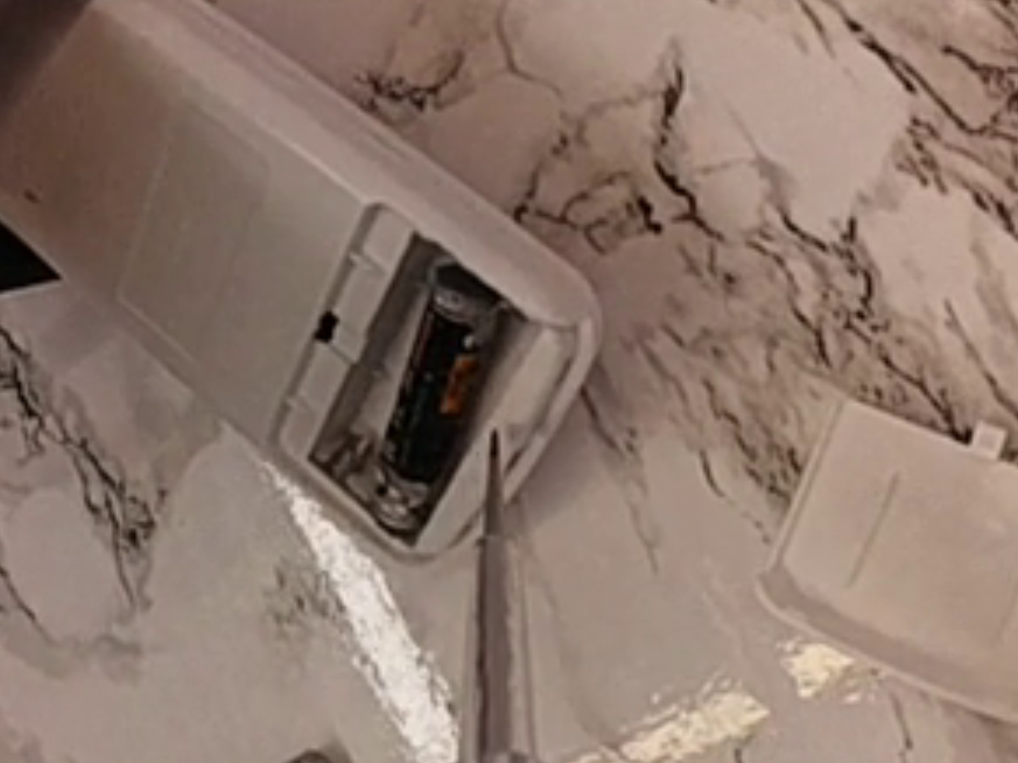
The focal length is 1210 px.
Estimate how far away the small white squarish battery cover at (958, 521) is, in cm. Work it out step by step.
Physical size ≈ 3.9 cm
Edge pixels: (893, 675), (997, 430)
Apparent size = √((997 - 893)² + (675 - 430)²) = 266 px
Distance = focal length · physical size / apparent size = 1210 · 3.9 / 266 = 17.7 cm
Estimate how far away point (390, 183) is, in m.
0.156
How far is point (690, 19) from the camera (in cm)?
19.1
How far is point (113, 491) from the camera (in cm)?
23.3
